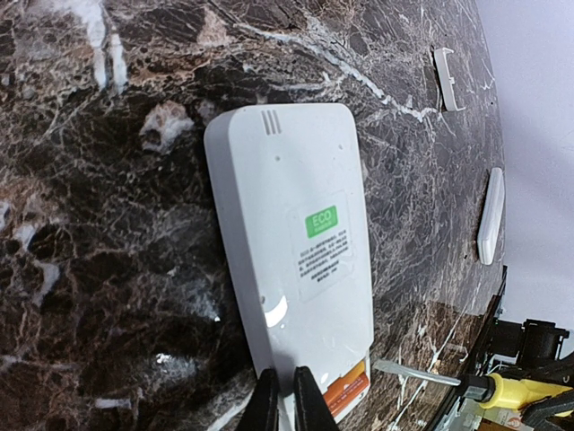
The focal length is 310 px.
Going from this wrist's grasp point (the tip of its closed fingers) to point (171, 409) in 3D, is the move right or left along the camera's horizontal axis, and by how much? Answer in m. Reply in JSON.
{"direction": "left", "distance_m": 0.037}

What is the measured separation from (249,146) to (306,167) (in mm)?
20

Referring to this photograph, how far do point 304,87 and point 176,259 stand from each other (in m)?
0.08

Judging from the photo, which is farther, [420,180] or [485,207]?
[485,207]

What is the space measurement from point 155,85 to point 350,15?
113 millimetres

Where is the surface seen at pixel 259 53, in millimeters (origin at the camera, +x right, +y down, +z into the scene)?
(-7, -57, 98)

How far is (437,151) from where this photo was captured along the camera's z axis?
8.18 inches

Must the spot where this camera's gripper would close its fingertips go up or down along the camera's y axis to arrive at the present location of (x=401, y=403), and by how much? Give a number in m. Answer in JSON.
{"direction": "down", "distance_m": 0.096}

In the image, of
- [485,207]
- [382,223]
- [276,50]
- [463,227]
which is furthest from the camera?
[485,207]

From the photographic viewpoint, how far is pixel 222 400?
9.5 cm

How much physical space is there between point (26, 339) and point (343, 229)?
0.10m

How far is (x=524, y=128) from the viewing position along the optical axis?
46.2 centimetres

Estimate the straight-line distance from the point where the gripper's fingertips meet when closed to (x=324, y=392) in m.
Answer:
0.03

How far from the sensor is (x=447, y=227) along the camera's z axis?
0.758ft

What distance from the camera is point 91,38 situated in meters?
0.06

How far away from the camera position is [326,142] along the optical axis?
0.310 ft

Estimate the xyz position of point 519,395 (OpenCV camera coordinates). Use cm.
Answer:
(12.5, 9.3, 10.6)

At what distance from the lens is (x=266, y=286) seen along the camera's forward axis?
8.4 cm

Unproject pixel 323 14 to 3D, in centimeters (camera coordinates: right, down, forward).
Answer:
(2.0, -9.2, 11.9)

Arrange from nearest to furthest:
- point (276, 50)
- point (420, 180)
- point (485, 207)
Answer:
point (276, 50) < point (420, 180) < point (485, 207)

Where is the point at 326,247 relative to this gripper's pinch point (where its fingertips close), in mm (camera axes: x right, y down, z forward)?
(12, -44, 5)

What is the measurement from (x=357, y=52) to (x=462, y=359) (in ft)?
1.31

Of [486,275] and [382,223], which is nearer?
[382,223]

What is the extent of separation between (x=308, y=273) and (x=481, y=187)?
0.33 meters

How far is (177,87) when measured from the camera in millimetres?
80

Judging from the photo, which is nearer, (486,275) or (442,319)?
(442,319)

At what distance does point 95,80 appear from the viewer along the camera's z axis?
6.4 centimetres
